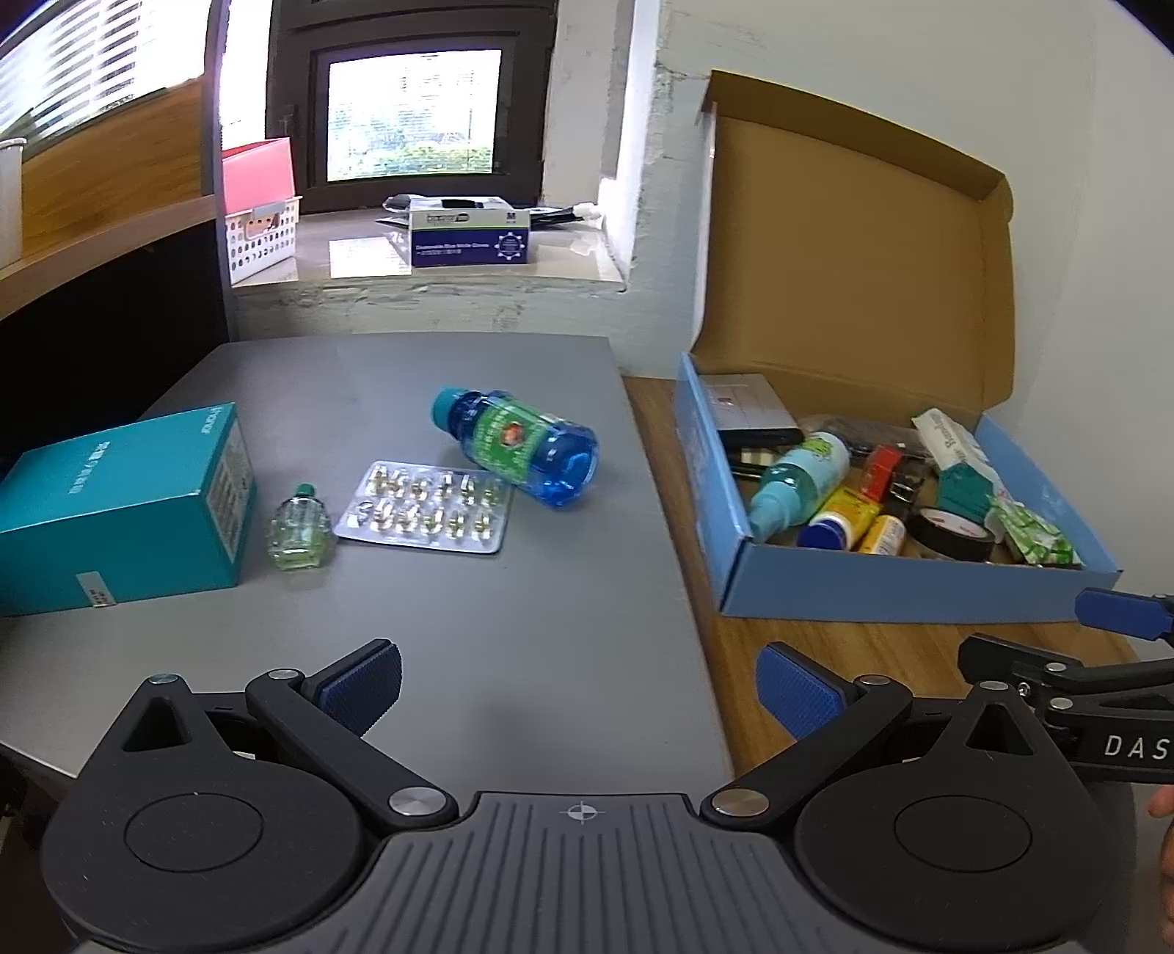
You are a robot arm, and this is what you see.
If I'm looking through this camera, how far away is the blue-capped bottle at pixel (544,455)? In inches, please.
10.3 inches.
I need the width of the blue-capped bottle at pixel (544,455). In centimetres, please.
3.7 centimetres.
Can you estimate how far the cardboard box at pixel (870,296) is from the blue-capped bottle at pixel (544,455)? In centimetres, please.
35.9 centimetres.
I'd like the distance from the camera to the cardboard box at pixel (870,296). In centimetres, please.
42.1 centimetres.
